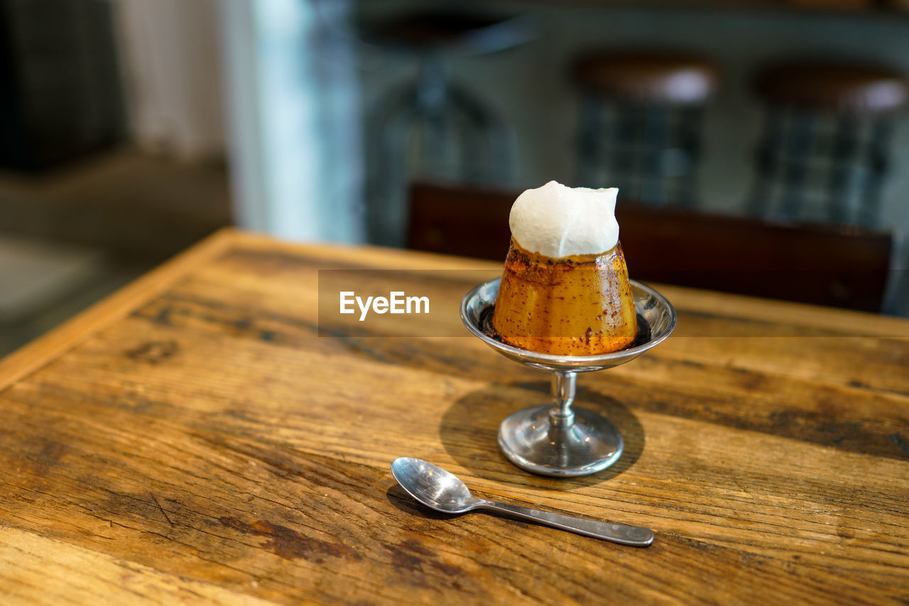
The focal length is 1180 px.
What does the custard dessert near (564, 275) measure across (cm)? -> The custard dessert near (564, 275): about 6.3 cm.
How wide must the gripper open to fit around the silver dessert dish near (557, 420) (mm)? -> 107 mm
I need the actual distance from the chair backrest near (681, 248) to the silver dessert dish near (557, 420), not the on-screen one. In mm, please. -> Around 257 mm.
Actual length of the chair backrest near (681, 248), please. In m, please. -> I'd put the chair backrest near (681, 248) at 0.342 m.
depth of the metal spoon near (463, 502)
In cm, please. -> 59.7 cm or so.
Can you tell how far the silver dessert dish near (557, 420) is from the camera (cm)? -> The silver dessert dish near (557, 420) sits about 64.7 cm away.
